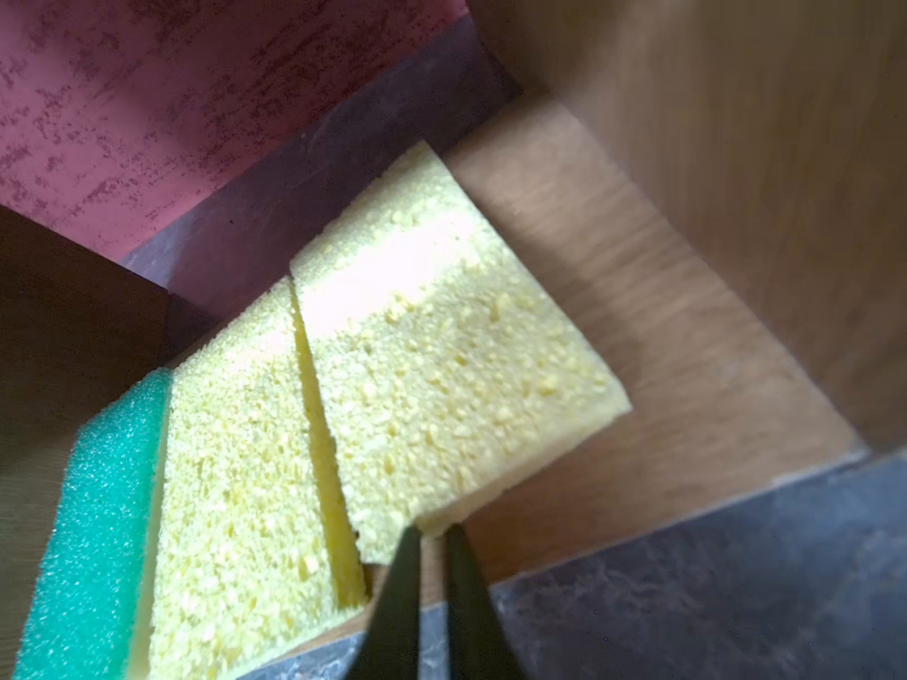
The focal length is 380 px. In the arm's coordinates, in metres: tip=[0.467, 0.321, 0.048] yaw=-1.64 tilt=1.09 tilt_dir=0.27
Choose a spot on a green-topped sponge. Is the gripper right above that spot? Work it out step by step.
Green-topped sponge: pixel (84, 636)
Spot straight below the gripper: (422, 549)
Gap right in the picture ≈ -0.135 m
Gap up in the picture ≈ -0.022 m
Picture right, in the arm's axes = (cos(yaw), sin(yaw)) = (cos(-1.64), sin(-1.64)) = (-0.069, -0.998)
Picture up, in the arm's axes = (-sin(yaw), cos(yaw)) = (0.998, -0.069)
Move = gap right · picture right + gap up · picture up = -0.135 · (-0.069, -0.998) + (-0.022) · (0.998, -0.069) = (-0.013, 0.136) m
Target = tip + move = (0.467, 0.321) + (-0.013, 0.136) = (0.454, 0.457) m
Length of the move = √((-0.013)² + 0.136²) = 0.137 m
Lined up (within 0.02 m)? 0.137 ≥ 0.02, so no
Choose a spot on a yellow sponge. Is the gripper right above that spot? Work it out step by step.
Yellow sponge: pixel (466, 383)
Spot straight below the gripper: (422, 549)
Gap right in the picture ≈ 0.017 m
Gap up in the picture ≈ 0.036 m
Picture right, in the arm's axes = (cos(yaw), sin(yaw)) = (cos(-1.64), sin(-1.64)) = (-0.069, -0.998)
Picture up, in the arm's axes = (-sin(yaw), cos(yaw)) = (0.998, -0.069)
Move = gap right · picture right + gap up · picture up = 0.017 · (-0.069, -0.998) + 0.036 · (0.998, -0.069) = (0.035, -0.019) m
Target = tip + move = (0.467, 0.321) + (0.035, -0.019) = (0.502, 0.302) m
Length of the move = √(0.035² + (-0.019)²) = 0.040 m
Lined up (within 0.02 m)? 0.040 ≥ 0.02, so no
